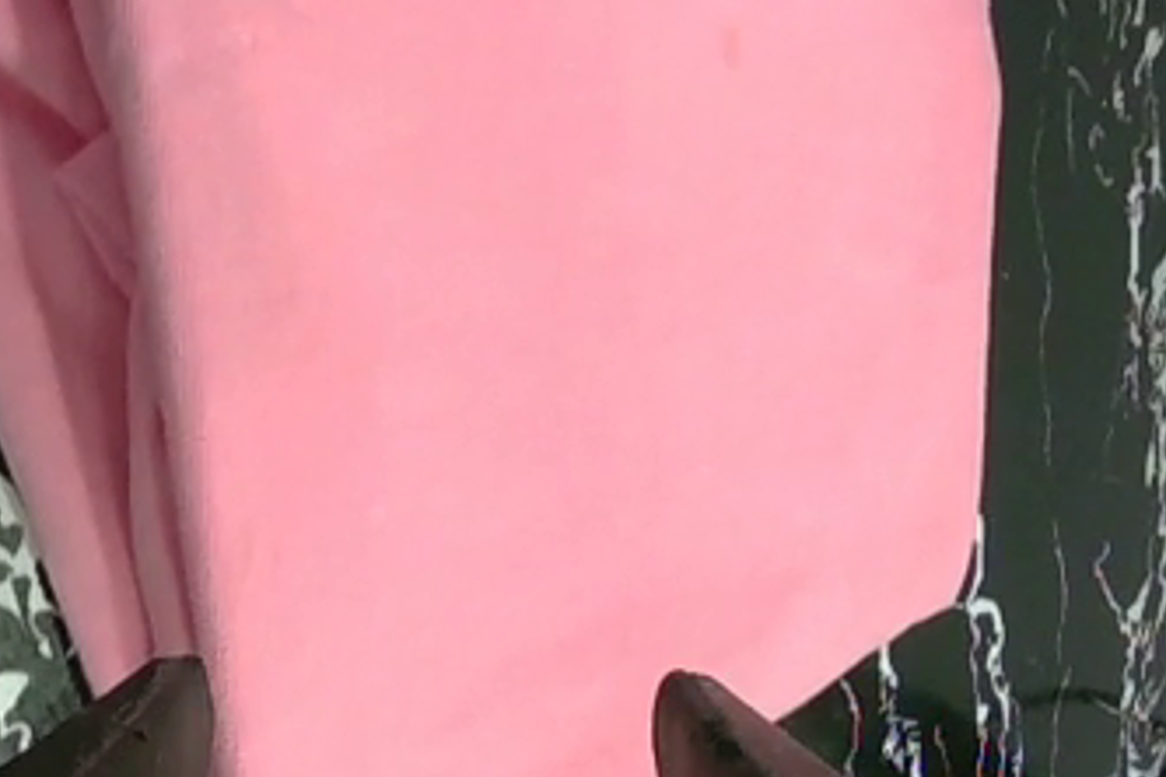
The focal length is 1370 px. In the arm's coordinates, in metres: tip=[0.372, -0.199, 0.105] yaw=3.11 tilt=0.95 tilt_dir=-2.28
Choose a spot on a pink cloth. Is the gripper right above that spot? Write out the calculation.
Pink cloth: at (432, 127)
Going straight down, the gripper lands at: (82, 571)
Gap right in the image ≈ 0.058 m
Gap up in the image ≈ 0.069 m
Image right, in the arm's axes = (cos(yaw), sin(yaw)) = (cos(3.11), sin(3.11)) = (-1.000, 0.032)
Image up, in the arm's axes = (-sin(yaw), cos(yaw)) = (-0.032, -1.000)
Move = gap right · image right + gap up · image up = 0.058 · (-1.000, 0.032) + 0.069 · (-0.032, -1.000) = (-0.060, -0.067) m
New position = tip + move = (0.372, -0.199) + (-0.060, -0.067) = (0.312, -0.266) m
Distance to move = √((-0.060)² + (-0.067)²) = 0.090 m
Lined up (within 0.02 m)? 0.090 ≥ 0.02, so no
